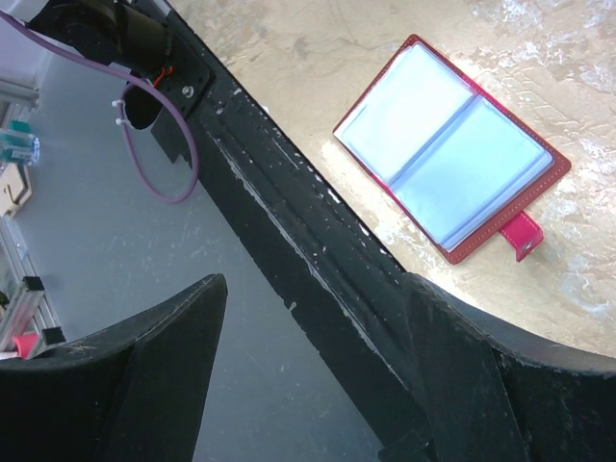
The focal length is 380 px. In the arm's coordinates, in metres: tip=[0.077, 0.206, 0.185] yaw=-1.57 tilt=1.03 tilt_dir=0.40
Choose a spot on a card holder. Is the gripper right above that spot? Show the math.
Card holder: pixel (454, 158)
Spot straight below the gripper: (436, 265)
Offset right in the picture ≈ 0.019 m
Offset up in the picture ≈ 0.079 m
Picture right, in the arm's axes = (cos(yaw), sin(yaw)) = (cos(-1.57), sin(-1.57)) = (0.001, -1.000)
Picture up, in the arm's axes = (-sin(yaw), cos(yaw)) = (1.000, 0.001)
Move = offset right × picture right + offset up × picture up = 0.019 × (0.001, -1.000) + 0.079 × (1.000, 0.001) = (0.079, -0.019) m
Goal = tip + move = (0.077, 0.206) + (0.079, -0.019) = (0.156, 0.187) m
Distance to move = √(0.079² + (-0.019)²) = 0.081 m
Lined up (within 0.02 m)? 0.081 ≥ 0.02, so no
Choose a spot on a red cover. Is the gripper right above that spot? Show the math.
Red cover: pixel (561, 166)
Spot straight below the gripper: (436, 265)
Offset right in the picture ≈ 0.085 m
Offset up in the picture ≈ 0.068 m
Picture right, in the arm's axes = (cos(yaw), sin(yaw)) = (cos(-1.57), sin(-1.57)) = (0.001, -1.000)
Picture up, in the arm's axes = (-sin(yaw), cos(yaw)) = (1.000, 0.001)
Move = offset right × picture right + offset up × picture up = 0.085 × (0.001, -1.000) + 0.068 × (1.000, 0.001) = (0.068, -0.085) m
Goal = tip + move = (0.077, 0.206) + (0.068, -0.085) = (0.145, 0.121) m
Distance to move = √(0.068² + (-0.085)²) = 0.109 m
Lined up (within 0.02 m)? 0.109 ≥ 0.02, so no
